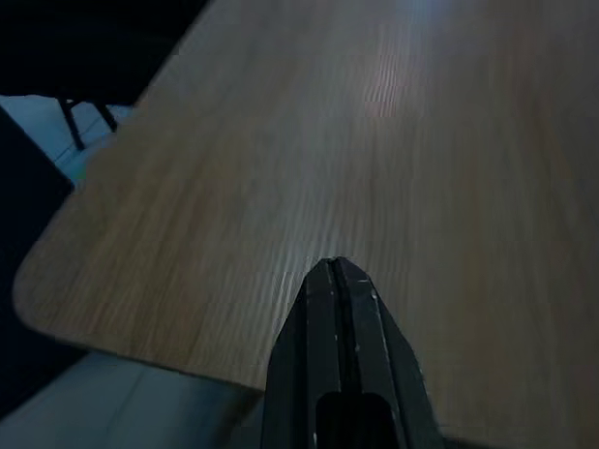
Could you tell me how far apart the spot at pixel (202, 256) and the spot at pixel (315, 404) really are in millimetres? No need to be exact.
Answer:
Around 125 mm, point to point.
Could you tell me how far apart the spot at pixel (231, 100) and the spot at pixel (550, 147) really are in millimetres? No need to be exact.
Answer:
Around 189 mm, point to point.
Could you tell me how far apart the spot at pixel (391, 194) and the spot at pixel (224, 266) really are in millimetres? No need to be exact.
Answer:
Around 92 mm, point to point.
Could you estimate how far the spot at pixel (550, 147) is from the camera in millimetres? No need to be exact.
Answer:
Estimated at 224 mm.
Tell me the distance from the camera to the spot at pixel (202, 256). [millimetres] No need to be exact.
Answer:
Roughly 179 mm.
Which is further off, the spot at pixel (112, 296) or the spot at pixel (391, 194)?
Answer:
Probably the spot at pixel (391, 194).
Less than 200 mm between the lens and the spot at pixel (231, 100)? (Y/N)
Answer:
N
What distance is the spot at pixel (315, 404) from the camera at in millimetres? No need to be exact.
Answer:
Its depth is about 63 mm.
